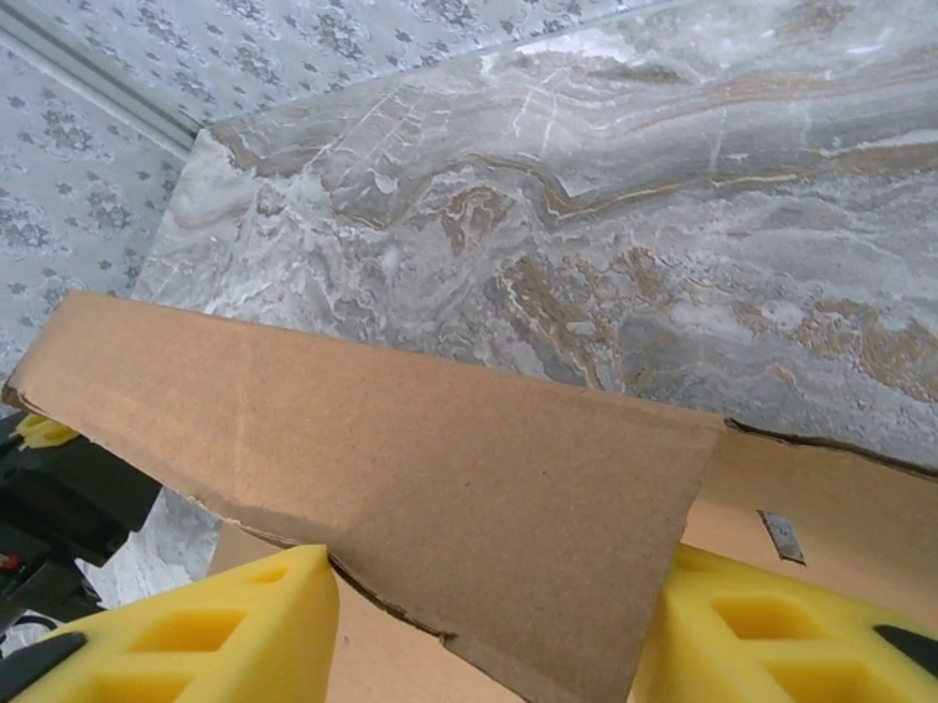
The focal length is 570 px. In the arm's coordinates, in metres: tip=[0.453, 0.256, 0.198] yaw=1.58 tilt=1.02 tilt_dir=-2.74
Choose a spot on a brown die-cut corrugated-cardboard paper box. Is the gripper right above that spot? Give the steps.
Brown die-cut corrugated-cardboard paper box: at (509, 513)
Going straight down, the gripper lands at: (492, 570)
Error right in the picture ≈ 0.002 m
Error up in the picture ≈ 0.010 m
Picture right, in the arm's axes = (cos(yaw), sin(yaw)) = (cos(1.58), sin(1.58)) = (-0.009, 1.000)
Picture up, in the arm's axes = (-sin(yaw), cos(yaw)) = (-1.000, -0.009)
Move = error right · picture right + error up · picture up = 0.002 · (-0.009, 1.000) + 0.010 · (-1.000, -0.009) = (-0.010, 0.002) m
Target = tip + move = (0.453, 0.256) + (-0.010, 0.002) = (0.443, 0.258) m
Length of the move = √((-0.010)² + 0.002²) = 0.010 m
Lined up (within 0.02 m)? 0.010 < 0.02, so yes
